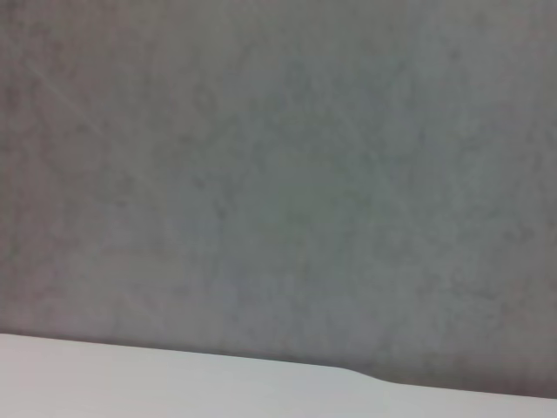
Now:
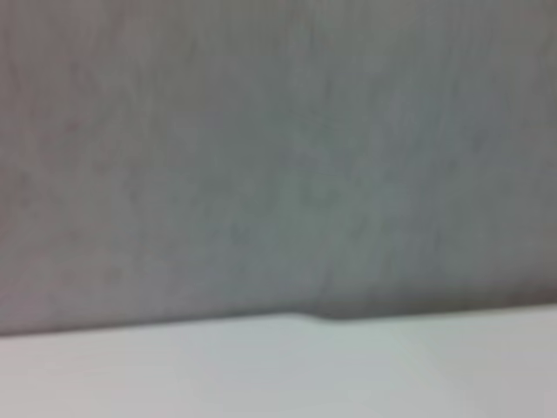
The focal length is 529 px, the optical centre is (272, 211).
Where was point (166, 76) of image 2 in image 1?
[275, 113]
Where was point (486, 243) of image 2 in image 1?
[550, 326]
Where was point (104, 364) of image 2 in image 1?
[160, 373]
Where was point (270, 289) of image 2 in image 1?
[328, 337]
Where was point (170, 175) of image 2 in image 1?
[257, 202]
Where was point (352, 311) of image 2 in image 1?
[408, 377]
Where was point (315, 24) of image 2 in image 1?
[413, 91]
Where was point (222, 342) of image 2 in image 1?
[278, 376]
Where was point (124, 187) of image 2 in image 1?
[213, 207]
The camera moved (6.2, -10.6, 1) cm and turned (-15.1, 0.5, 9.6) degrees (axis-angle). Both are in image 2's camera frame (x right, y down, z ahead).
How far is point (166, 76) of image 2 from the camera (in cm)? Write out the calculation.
Same point in image 1: (275, 113)
Lens distortion: small
With the camera's turn undone = (275, 113) rotated by (15.1, -0.5, -9.6) degrees = (240, -40)
Shift in y = -40 - 76 = -116 px
Pixels from centre = -40 - 211 = -251 px
Depth = (focal length * move down - pixels from centre * move ahead) / shift = (529 * (-10.6) - (-251) * 1) / (-116) = (-5607.4 - (-251)) / (-116) = -5356.4 / (-116) = 46.2 cm
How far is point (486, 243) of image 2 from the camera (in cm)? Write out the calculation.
Same point in image 1: (550, 326)
Lens distortion: small
With the camera's turn undone = (550, 326) rotated by (15.1, -0.5, -9.6) degrees = (545, 139)
Shift in y = 139 - 243 = -104 px
Pixels from centre = 139 - 211 = -72 px
Depth = (focal length * move down - pixels from centre * move ahead) / shift = (529 * (-10.6) - (-72) * 1) / (-104) = (-5607.4 - (-72)) / (-104) = -5535.4 / (-104) = 53.2 cm
